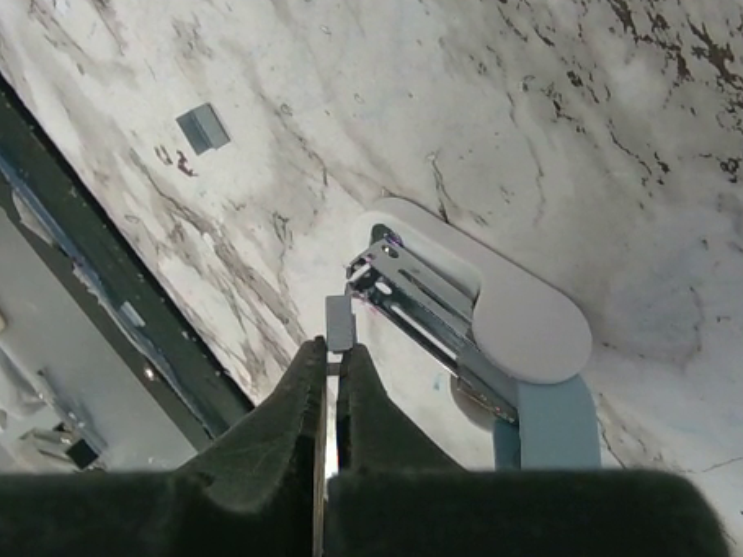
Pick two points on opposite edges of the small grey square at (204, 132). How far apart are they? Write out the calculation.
Real span ≈ 1.3 cm
Edges: (192, 109), (213, 148)
Apparent span = √((213 − 192)² + (148 − 109)²) = 44 px
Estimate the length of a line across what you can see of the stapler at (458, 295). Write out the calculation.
Real span ≈ 7.7 cm
Edges: (377, 203), (600, 457)
Apparent span = √((600 − 377)² + (457 − 203)²) = 338 px
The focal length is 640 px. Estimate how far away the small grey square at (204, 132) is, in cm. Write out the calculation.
Depth = focal length × real span / apparent span = 640 × 1.3 / 44 = 18.9 cm
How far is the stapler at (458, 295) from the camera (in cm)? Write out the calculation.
Depth = focal length × real span / apparent span = 640 × 7.7 / 338 = 14.6 cm
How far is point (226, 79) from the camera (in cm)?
17.8
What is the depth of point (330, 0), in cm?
13.8
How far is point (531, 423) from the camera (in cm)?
12.6
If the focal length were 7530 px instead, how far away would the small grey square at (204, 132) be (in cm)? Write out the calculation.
Depth = focal length × real span / apparent span = 7530 × 1.3 / 44 = 222.5 cm
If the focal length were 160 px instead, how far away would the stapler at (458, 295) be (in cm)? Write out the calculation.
Depth = focal length × real span / apparent span = 160 × 7.7 / 338 = 3.6 cm
